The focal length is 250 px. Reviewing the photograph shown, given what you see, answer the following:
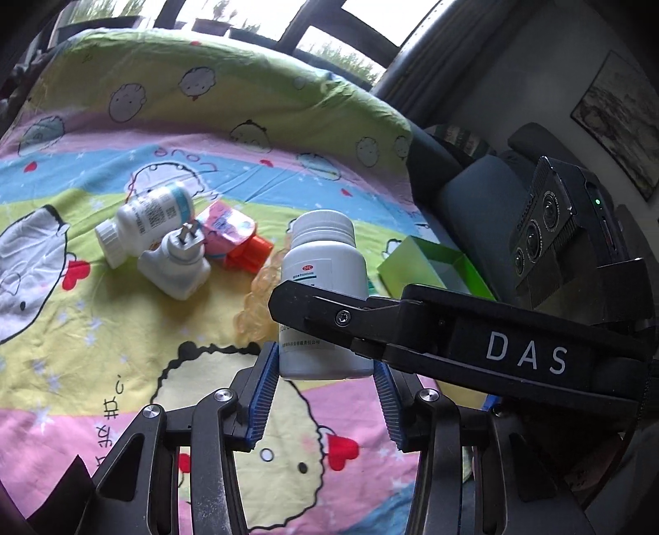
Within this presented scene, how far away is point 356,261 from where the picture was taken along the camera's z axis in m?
0.120

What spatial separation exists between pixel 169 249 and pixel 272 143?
0.415 metres

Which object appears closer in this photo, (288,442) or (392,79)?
(288,442)

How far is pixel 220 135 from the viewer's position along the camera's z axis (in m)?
0.402

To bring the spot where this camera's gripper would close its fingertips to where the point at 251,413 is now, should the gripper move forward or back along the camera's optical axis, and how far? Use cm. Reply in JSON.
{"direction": "back", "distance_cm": 5.9}

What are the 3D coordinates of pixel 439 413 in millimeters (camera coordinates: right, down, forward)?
(35, 41, 66)

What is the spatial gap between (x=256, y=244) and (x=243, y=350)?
0.099 m

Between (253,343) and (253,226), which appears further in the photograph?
(253,226)

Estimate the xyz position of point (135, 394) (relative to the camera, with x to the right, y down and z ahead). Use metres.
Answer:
(-0.134, 0.079, 0.128)

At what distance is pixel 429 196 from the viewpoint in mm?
817

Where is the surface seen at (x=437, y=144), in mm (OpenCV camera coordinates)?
(424, -527, 808)

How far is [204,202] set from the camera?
277mm

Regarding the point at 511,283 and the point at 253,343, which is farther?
the point at 511,283

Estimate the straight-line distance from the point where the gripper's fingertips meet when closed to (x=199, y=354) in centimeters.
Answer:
11.2

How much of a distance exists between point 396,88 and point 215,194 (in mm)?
1096

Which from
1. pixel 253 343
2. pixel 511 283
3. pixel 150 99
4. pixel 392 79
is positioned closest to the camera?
pixel 253 343

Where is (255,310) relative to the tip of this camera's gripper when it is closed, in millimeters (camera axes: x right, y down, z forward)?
(-59, -11, 74)

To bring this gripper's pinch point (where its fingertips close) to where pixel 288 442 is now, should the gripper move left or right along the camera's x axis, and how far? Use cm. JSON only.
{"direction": "left", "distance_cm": 2.9}

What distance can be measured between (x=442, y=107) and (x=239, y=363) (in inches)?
61.23

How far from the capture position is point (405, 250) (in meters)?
0.320

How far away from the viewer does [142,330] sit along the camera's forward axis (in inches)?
6.29

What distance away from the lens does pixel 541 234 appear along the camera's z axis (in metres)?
0.088

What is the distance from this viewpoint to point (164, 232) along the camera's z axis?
0.635 ft

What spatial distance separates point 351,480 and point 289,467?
53 mm

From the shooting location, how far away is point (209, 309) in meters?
0.205

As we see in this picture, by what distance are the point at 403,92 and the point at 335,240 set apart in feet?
4.072

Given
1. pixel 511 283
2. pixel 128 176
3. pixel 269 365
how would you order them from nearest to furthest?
pixel 269 365 → pixel 128 176 → pixel 511 283
